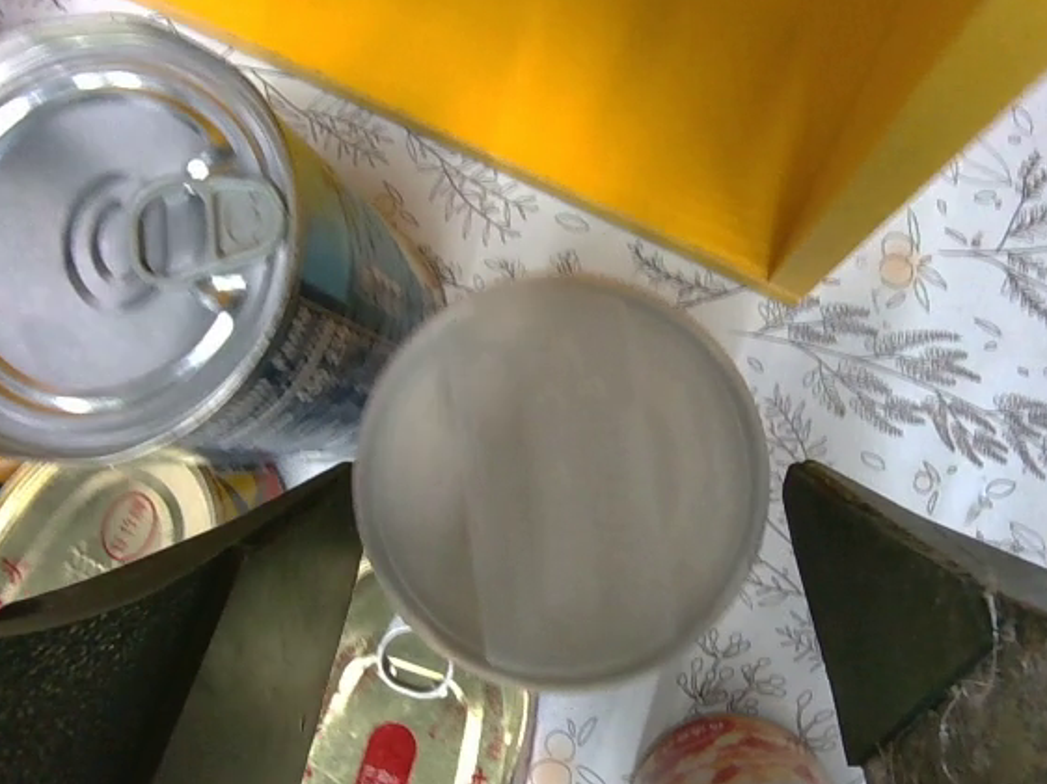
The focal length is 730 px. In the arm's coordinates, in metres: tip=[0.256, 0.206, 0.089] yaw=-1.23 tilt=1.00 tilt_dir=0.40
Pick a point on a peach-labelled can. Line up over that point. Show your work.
Peach-labelled can: pixel (734, 783)
Where the gripper would land: (578, 481)
Offset right in the image ~ 0.035 m
Offset up in the image ~ -0.076 m
Image right, in the arm's axes = (cos(yaw), sin(yaw)) = (cos(-1.23), sin(-1.23)) = (0.334, -0.942)
Image up, in the arm's axes = (-sin(yaw), cos(yaw)) = (0.942, 0.334)
Move = offset right * image right + offset up * image up = 0.035 * (0.334, -0.942) + (-0.076) * (0.942, 0.334) = (-0.060, -0.058) m
New position = tip + move = (0.256, 0.206) + (-0.060, -0.058) = (0.196, 0.148) m
Length of the move = sqrt((-0.060)**2 + (-0.058)**2) = 0.083 m
Already lined up (within 0.02 m)? 0.083 >= 0.02, so no
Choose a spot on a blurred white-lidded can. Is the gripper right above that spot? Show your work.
Blurred white-lidded can: pixel (561, 475)
Where the gripper would land: (578, 481)
Offset right in the image ~ 0.001 m
Offset up in the image ~ 0.001 m
Image right, in the arm's axes = (cos(yaw), sin(yaw)) = (cos(-1.23), sin(-1.23)) = (0.334, -0.942)
Image up, in the arm's axes = (-sin(yaw), cos(yaw)) = (0.942, 0.334)
Move = offset right * image right + offset up * image up = 0.001 * (0.334, -0.942) + 0.001 * (0.942, 0.334) = (0.001, -0.001) m
New position = tip + move = (0.256, 0.206) + (0.001, -0.001) = (0.257, 0.205) m
Length of the move = sqrt(0.001**2 + (-0.001)**2) = 0.001 m
Lined up (within 0.02 m)? 0.001 < 0.02, so yes
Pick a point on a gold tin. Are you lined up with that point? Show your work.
Gold tin: pixel (408, 755)
Where the gripper would land: (578, 481)
Offset right in the image ~ -0.049 m
Offset up in the image ~ -0.073 m
Image right, in the arm's axes = (cos(yaw), sin(yaw)) = (cos(-1.23), sin(-1.23)) = (0.334, -0.942)
Image up, in the arm's axes = (-sin(yaw), cos(yaw)) = (0.942, 0.334)
Move = offset right * image right + offset up * image up = -0.049 * (0.334, -0.942) + (-0.073) * (0.942, 0.334) = (-0.085, 0.022) m
New position = tip + move = (0.256, 0.206) + (-0.085, 0.022) = (0.171, 0.228) m
Length of the move = sqrt((-0.085)**2 + 0.022**2) = 0.088 m
Lined up (within 0.02 m)? 0.088 >= 0.02, so no
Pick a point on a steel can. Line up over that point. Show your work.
Steel can: pixel (129, 233)
Where the gripper would land: (578, 481)
Offset right in the image ~ -0.083 m
Offset up in the image ~ 0.045 m
Image right, in the arm's axes = (cos(yaw), sin(yaw)) = (cos(-1.23), sin(-1.23)) = (0.334, -0.942)
Image up, in the arm's axes = (-sin(yaw), cos(yaw)) = (0.942, 0.334)
Move = offset right * image right + offset up * image up = -0.083 * (0.334, -0.942) + 0.045 * (0.942, 0.334) = (0.015, 0.093) m
New position = tip + move = (0.256, 0.206) + (0.015, 0.093) = (0.271, 0.299) m
Length of the move = sqrt(0.015**2 + 0.093**2) = 0.094 m
Already lined up (within 0.02 m)? 0.094 >= 0.02, so no
